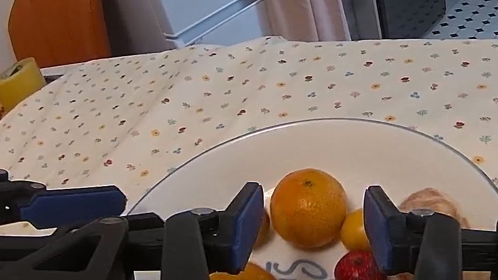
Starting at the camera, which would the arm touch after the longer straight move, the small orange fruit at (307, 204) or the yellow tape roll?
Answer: The yellow tape roll
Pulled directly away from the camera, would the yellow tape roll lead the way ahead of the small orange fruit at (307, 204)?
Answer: Yes
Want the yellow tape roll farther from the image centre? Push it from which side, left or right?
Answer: Right
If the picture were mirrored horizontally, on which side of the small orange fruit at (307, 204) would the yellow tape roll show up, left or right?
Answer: Right
